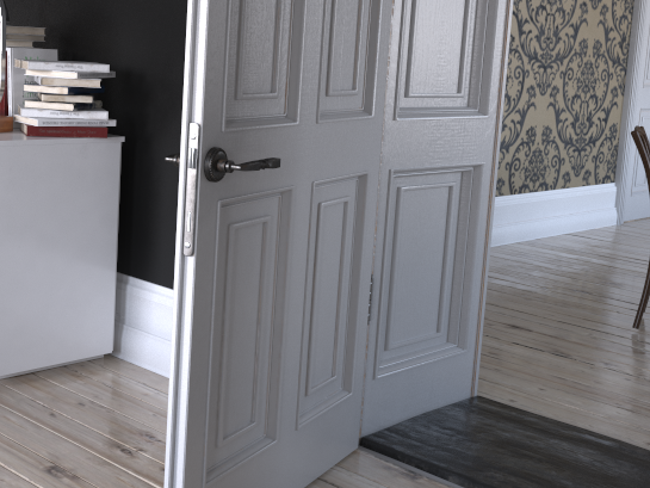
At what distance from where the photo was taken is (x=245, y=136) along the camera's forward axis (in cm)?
248

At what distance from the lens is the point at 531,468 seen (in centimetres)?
334

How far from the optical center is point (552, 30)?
24.1ft

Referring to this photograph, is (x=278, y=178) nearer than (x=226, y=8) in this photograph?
No

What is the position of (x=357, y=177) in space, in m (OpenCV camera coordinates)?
(0.09, -0.20, 3.16)

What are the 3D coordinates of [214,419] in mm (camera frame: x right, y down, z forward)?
(-271, 426, 2584)

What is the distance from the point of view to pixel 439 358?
3766mm

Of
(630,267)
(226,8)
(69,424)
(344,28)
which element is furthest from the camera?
(630,267)

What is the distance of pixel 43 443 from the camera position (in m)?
3.24

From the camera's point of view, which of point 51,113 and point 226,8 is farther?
point 51,113

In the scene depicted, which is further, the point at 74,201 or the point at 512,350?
the point at 512,350

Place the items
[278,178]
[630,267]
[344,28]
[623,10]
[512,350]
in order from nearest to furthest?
[278,178]
[344,28]
[512,350]
[630,267]
[623,10]

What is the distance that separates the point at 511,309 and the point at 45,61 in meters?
2.76

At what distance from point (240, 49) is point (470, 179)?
5.00 ft

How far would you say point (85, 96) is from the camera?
12.4 ft

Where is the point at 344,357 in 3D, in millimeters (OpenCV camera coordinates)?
(55, 344, 3266)

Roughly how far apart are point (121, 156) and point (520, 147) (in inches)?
156

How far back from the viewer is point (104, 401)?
3653 mm

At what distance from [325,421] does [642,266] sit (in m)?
4.21

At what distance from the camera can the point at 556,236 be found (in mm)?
7731

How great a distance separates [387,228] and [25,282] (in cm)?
131

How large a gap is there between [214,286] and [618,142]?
6.51 metres

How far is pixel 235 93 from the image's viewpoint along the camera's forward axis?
245cm
